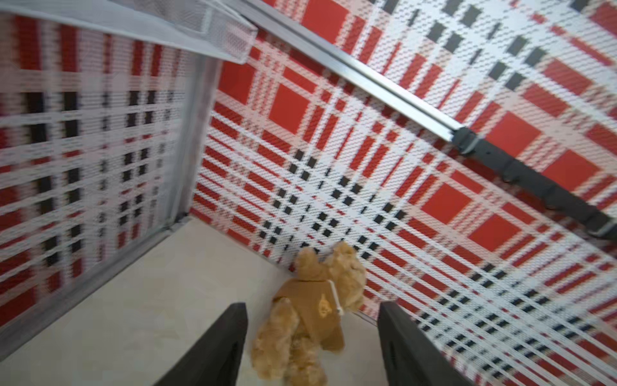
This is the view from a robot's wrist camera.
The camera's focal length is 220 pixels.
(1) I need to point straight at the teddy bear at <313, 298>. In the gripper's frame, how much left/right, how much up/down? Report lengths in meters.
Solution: Right by 0.010 m, down by 0.276 m.
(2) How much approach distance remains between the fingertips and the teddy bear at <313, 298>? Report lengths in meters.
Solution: 0.223 m.
